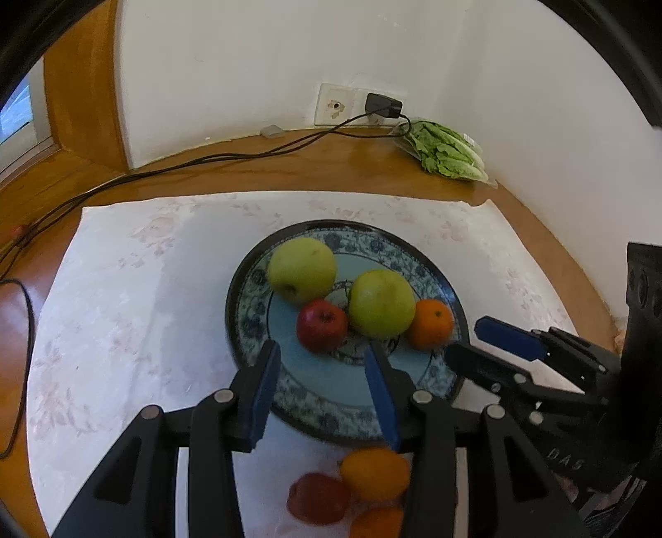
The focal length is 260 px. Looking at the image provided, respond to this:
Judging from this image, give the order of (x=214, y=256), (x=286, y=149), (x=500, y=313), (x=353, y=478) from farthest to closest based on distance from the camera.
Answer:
(x=286, y=149) → (x=500, y=313) → (x=214, y=256) → (x=353, y=478)

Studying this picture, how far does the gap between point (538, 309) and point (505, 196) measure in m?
0.38

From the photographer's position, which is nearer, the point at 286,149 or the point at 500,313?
the point at 500,313

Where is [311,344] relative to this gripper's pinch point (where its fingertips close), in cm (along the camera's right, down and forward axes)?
(-0.6, 0.0, 1.4)

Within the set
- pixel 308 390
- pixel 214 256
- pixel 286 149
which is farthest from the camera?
pixel 286 149

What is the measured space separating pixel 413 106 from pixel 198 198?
59.3 cm

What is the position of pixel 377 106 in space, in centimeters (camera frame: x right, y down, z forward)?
(10.9, -35.6, 41.3)

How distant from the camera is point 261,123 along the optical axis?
0.36m

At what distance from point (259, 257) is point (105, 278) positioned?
13.9 cm

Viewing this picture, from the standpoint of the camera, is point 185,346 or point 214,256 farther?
point 214,256

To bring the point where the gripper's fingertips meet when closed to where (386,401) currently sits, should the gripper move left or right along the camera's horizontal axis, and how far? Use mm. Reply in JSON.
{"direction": "right", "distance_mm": 22}

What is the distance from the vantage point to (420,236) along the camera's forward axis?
0.865ft

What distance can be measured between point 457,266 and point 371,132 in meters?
0.38

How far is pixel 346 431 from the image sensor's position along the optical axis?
0.12m

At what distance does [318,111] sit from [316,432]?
48.1 centimetres

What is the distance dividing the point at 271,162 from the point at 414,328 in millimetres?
281

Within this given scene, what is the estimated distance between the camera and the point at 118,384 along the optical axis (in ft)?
0.38

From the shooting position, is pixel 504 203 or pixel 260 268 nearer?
pixel 260 268

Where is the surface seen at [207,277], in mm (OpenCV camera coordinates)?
(-88, -5, 180)

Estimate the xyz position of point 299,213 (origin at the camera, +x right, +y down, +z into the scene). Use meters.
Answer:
(-0.024, -0.071, 0.250)

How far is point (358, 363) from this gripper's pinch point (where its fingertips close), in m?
0.04

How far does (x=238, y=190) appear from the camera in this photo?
0.871 feet

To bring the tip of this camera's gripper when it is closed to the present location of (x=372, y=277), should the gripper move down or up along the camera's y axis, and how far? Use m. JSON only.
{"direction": "up", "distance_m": 0.039}

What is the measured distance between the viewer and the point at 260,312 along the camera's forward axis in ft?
0.53

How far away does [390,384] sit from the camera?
3.36 inches

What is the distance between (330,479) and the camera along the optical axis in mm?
100

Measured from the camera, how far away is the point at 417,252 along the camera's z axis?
21.5 centimetres
